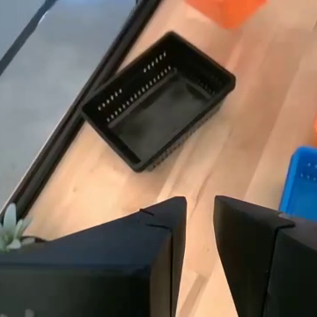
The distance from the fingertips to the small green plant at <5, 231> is 0.244 metres.
